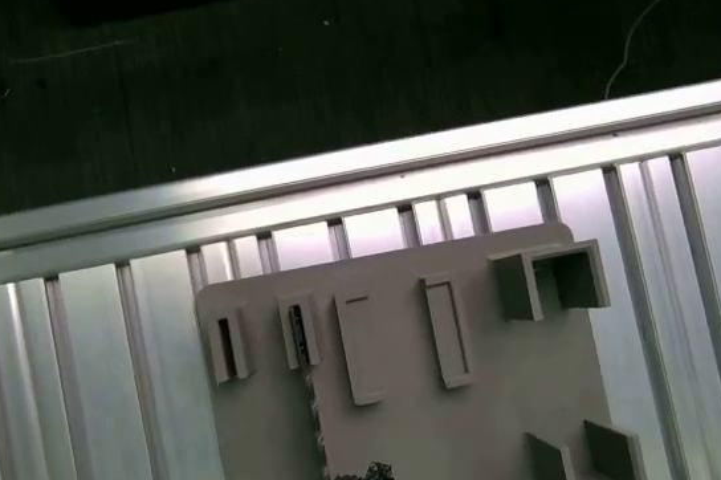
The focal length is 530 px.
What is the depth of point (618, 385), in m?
0.287
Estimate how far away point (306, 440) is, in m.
0.277
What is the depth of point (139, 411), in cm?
28.1
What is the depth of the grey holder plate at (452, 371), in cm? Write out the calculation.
True size ≈ 20.6 cm
Edges: (226, 468), (605, 399)
Apparent size = √((605 - 226)² + (468 - 399)²) = 385 px
Distance = focal length × true size / apparent size = 530 × 20.6 / 385 = 28.4 cm
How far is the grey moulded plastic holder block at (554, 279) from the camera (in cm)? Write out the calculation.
True size ≈ 4.9 cm
Edges: (500, 291), (602, 270)
Apparent size = √((602 - 500)² + (291 - 270)²) = 104 px
Distance = focal length × true size / apparent size = 530 × 4.9 / 104 = 25.0 cm
